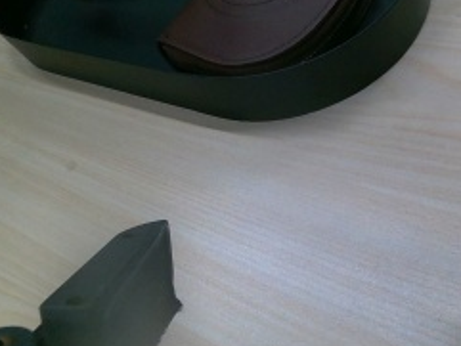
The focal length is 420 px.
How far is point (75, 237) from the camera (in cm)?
20.0
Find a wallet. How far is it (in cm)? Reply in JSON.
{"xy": [268, 18], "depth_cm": 18.4}
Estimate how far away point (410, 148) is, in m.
0.171
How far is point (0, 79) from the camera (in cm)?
28.2
